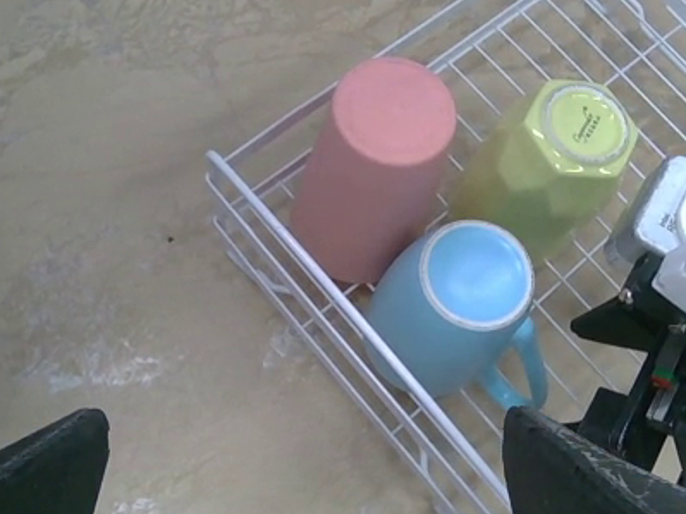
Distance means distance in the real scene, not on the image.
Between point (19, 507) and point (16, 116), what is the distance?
17.90 inches

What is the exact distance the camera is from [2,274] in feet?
1.47

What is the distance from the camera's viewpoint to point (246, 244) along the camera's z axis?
1.556 ft

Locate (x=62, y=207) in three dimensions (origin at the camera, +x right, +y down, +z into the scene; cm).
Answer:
(-19.7, -3.5, 47.1)

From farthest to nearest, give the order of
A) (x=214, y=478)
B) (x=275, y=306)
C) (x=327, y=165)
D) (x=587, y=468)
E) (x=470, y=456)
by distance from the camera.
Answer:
(x=275, y=306)
(x=214, y=478)
(x=327, y=165)
(x=470, y=456)
(x=587, y=468)

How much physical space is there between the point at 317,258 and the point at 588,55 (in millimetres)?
326

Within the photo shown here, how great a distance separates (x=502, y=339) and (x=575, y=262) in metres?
0.20

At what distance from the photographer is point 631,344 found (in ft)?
1.20

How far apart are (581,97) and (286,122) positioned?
164 mm

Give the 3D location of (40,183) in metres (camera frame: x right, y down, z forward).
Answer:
(-0.214, -0.052, 0.476)

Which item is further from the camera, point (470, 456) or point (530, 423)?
point (470, 456)

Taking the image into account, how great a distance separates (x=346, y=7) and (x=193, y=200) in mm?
213

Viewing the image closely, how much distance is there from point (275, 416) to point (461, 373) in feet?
0.47

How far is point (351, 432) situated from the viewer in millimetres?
436

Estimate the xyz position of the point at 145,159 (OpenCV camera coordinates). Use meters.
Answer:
(-0.144, -0.071, 0.492)

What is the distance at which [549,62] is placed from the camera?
0.57 m

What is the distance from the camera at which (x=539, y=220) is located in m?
0.38

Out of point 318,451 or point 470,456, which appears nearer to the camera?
point 470,456

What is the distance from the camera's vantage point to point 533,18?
58.4cm

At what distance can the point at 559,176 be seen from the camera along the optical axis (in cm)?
35.0

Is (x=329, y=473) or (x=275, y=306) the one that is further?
(x=275, y=306)

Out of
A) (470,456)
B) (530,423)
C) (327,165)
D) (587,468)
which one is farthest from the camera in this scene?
(327,165)

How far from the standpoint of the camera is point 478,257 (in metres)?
0.33
